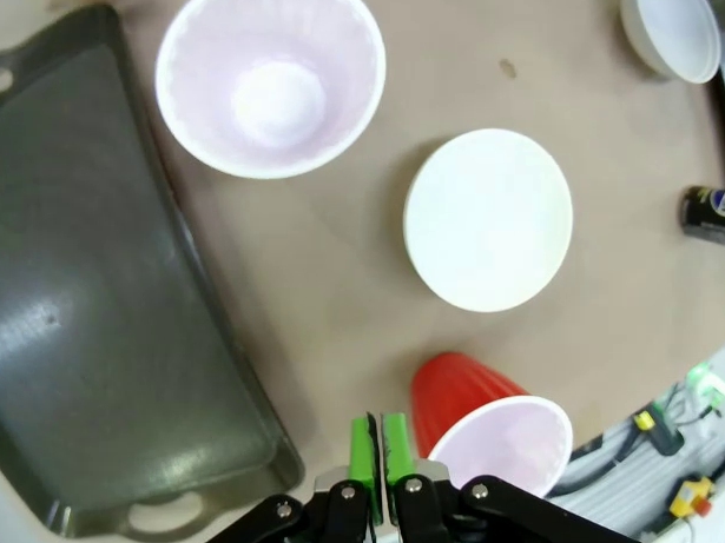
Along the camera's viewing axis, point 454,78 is 28.0cm out.
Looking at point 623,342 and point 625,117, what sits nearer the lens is point 625,117.
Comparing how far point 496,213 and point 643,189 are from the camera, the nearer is point 496,213.
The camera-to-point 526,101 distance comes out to 29.9cm.
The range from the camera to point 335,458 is 33.8cm.
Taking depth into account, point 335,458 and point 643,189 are 38.4cm apart.
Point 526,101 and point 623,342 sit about 27.7cm from each other.
